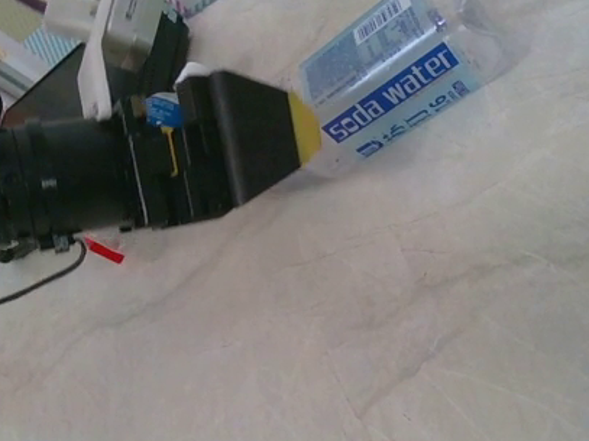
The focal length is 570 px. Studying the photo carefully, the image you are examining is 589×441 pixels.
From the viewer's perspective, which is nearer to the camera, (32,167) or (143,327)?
(32,167)

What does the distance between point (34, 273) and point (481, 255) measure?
50.0 cm

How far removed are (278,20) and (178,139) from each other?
0.28 meters

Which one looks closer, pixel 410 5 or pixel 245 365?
pixel 410 5

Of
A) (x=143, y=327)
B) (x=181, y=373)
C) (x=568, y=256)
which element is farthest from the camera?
(x=143, y=327)

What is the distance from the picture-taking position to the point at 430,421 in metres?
0.24

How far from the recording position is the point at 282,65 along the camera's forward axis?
456 mm

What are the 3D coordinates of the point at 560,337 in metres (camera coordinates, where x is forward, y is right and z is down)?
(0.227, 0.106, 0.047)

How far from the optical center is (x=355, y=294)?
0.30 meters

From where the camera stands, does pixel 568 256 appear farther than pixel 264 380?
No

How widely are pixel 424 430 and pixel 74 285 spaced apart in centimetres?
38.9

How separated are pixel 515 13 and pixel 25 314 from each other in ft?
1.69

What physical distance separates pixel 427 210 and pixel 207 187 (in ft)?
0.39

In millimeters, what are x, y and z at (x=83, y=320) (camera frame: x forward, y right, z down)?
(488, -186, 88)

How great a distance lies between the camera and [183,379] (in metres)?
0.36

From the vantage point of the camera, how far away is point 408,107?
1.010 feet

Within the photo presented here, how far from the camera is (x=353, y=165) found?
1.137 feet

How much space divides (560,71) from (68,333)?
1.399ft

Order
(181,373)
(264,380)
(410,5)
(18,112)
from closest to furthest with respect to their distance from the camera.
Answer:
(410,5) < (264,380) < (181,373) < (18,112)

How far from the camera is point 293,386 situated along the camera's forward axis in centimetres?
30.2

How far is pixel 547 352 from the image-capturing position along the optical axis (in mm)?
228

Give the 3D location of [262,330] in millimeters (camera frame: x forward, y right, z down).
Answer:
(337, -19, 66)

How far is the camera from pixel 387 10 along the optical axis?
0.30 metres
